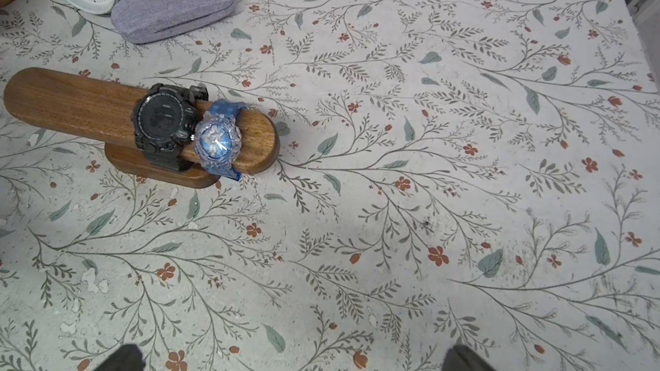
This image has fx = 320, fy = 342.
> Considering the black watch at pixel (162, 120) and the brown wooden stand at pixel (72, 100), which is farther from the gripper's fingertip position?
The brown wooden stand.
> which way from the jaws is the blue watch at pixel (218, 139) in the image, right or left?
Left.
